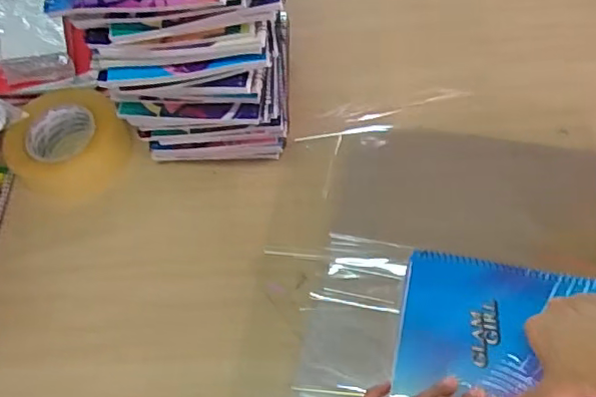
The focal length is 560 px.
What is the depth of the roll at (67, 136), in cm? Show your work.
Endpoints: (3, 142), (133, 142)
True span ≈ 15.4 cm
Span in the image = 133 - 3 = 130 px
Depth = focal length · true span / span in the image = 560 · 15.4 / 130 = 66.3 cm
